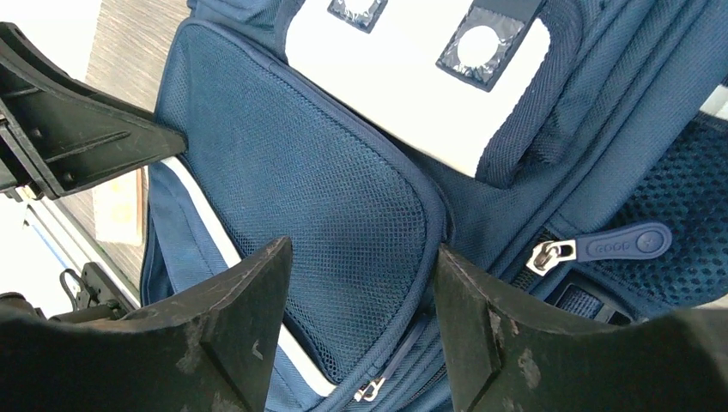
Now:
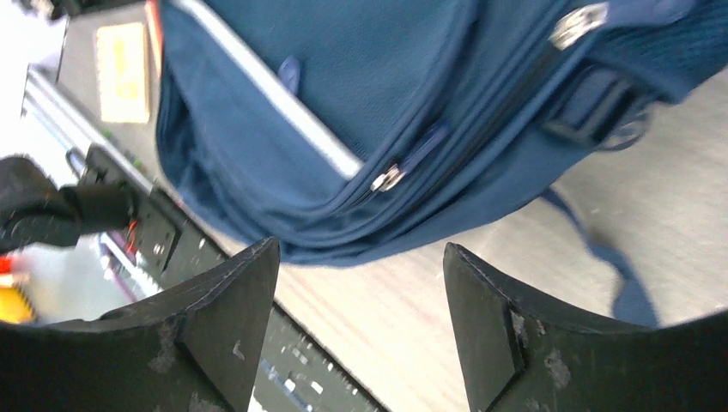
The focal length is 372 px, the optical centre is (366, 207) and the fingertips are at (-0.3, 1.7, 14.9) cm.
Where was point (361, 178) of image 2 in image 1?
[341, 395]
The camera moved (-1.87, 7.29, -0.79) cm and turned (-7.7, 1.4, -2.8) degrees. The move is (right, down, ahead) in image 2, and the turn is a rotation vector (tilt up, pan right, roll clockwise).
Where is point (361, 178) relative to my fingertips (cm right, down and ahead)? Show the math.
In image 1: (341, 395)
Lens distortion: small
With the camera's turn undone = (341, 395) rotated by (7.7, -1.4, 2.8) degrees = (326, 335)
Parallax in y = 335 − 178 = 157 px
Pixels from centre = 335 − 207 = 128 px
Depth = (focal length × move down − pixels from centre × move ahead) ÷ parallax = (372 × 7.29 − 128 × (-0.79)) ÷ 157 = (2711.88 − (-101.12)) ÷ 157 = 2813 ÷ 157 = 17.9 cm
Right of the camera = (x − centre x) × depth ÷ focal length = (361 − 366) × 17.9 ÷ 372 = -0.2 cm
Down from the camera = (y − centre y) × depth ÷ focal length = (178 − 207) × 17.9 ÷ 372 = -1.4 cm
From the fingertips = (right, down, depth) − fingertips = (-0.2, -1.4, 17.9) − (-0.3, 1.7, 14.9) = (0.1, -3.1, 3.0) cm
Between the fingers? no
